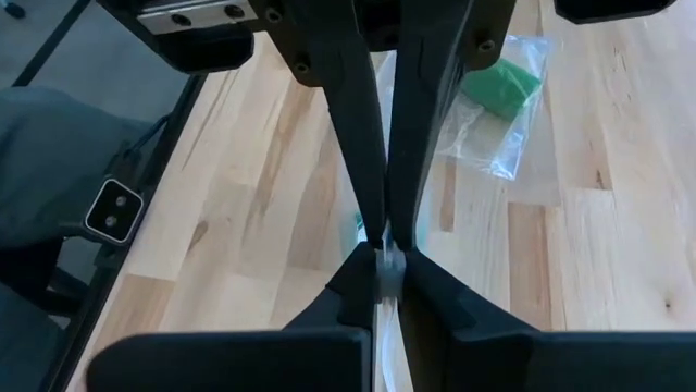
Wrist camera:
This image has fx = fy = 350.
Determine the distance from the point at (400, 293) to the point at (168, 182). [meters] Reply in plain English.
approx 0.306 m
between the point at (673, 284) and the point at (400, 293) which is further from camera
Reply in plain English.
That would be the point at (673, 284).
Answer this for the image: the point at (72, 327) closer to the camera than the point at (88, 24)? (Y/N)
Y
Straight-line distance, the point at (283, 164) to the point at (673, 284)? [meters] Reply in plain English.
That's roughly 0.325 m.
